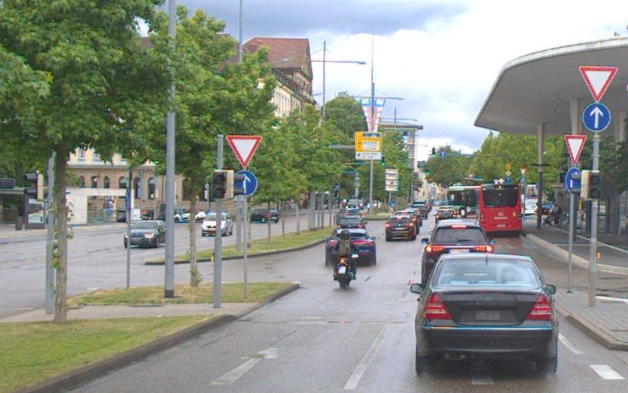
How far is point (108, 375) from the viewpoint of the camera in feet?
49.5

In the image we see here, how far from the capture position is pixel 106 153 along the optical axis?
68.2ft

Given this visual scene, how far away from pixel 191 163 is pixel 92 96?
11.2m

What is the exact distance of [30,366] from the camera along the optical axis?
14568mm

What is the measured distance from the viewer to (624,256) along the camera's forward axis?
1831 inches

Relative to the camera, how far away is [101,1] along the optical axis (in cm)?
1943

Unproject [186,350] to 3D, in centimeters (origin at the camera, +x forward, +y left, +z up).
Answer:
(1803, 182, -211)

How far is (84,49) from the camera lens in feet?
62.7

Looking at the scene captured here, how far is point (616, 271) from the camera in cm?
3955

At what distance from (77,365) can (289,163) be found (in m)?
54.9

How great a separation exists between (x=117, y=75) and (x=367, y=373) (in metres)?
7.93

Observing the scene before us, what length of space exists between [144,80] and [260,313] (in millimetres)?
6367

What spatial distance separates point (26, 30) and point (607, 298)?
583 inches

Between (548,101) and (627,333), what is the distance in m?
48.1

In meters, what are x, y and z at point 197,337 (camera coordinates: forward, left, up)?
(19.93, 1.84, -2.16)

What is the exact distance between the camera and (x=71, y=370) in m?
14.3

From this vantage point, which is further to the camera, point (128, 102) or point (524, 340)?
point (128, 102)

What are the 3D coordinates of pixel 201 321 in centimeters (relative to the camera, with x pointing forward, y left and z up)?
(2238, 198, -214)

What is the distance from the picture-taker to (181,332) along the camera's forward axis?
19532 millimetres
